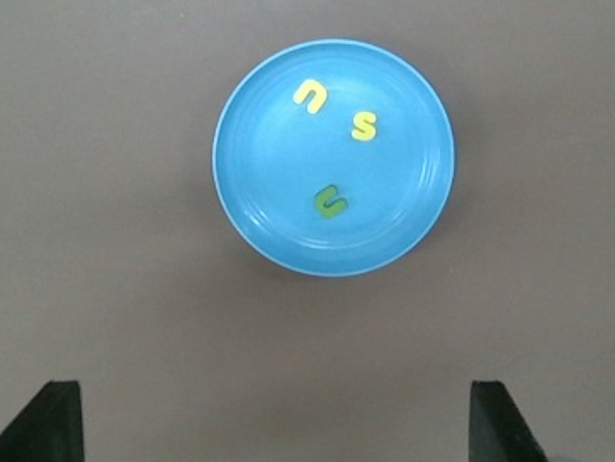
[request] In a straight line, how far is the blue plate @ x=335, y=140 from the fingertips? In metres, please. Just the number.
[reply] 0.397
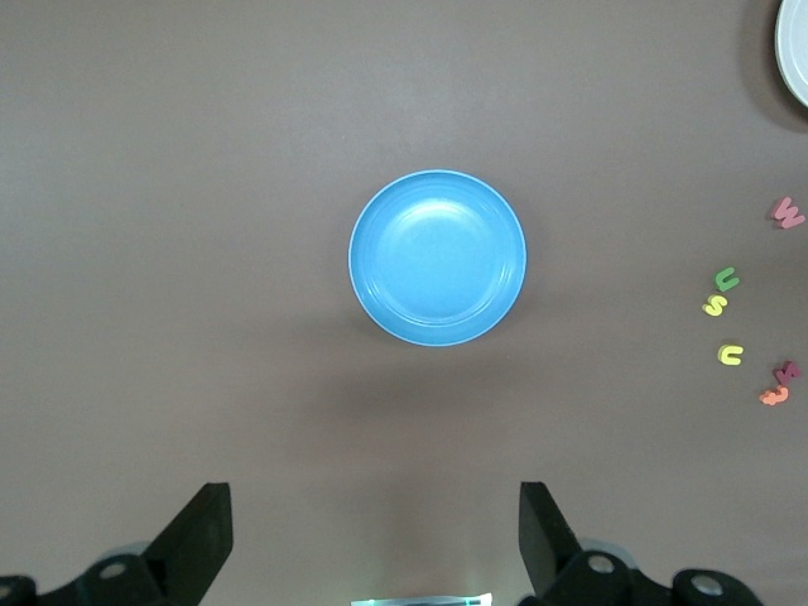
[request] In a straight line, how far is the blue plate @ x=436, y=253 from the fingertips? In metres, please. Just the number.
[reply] 0.420
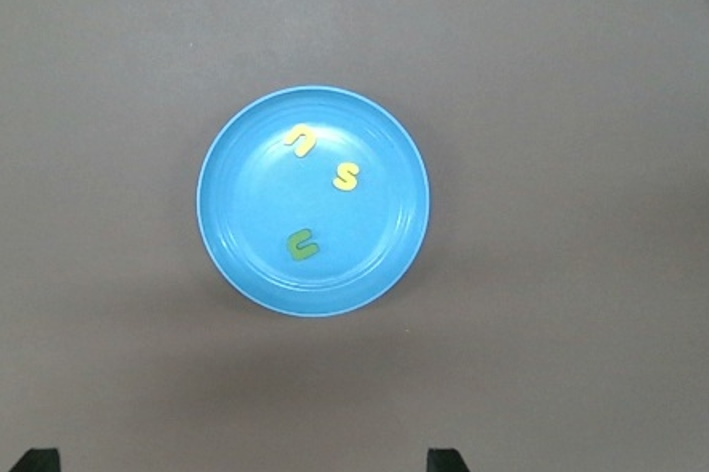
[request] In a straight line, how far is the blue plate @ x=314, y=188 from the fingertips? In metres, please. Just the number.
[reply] 0.394
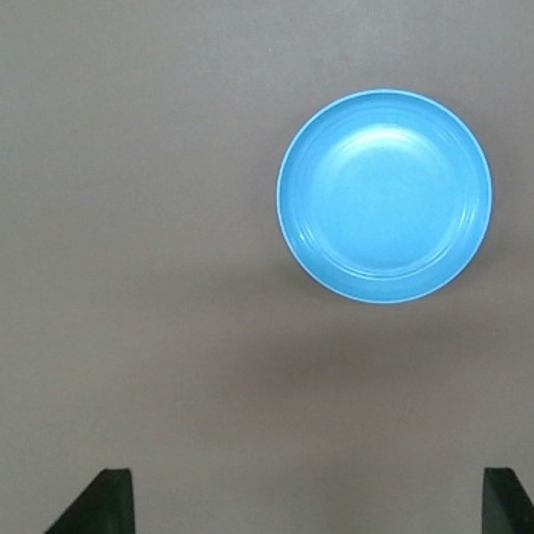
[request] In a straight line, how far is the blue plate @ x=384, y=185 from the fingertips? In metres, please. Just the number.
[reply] 0.420
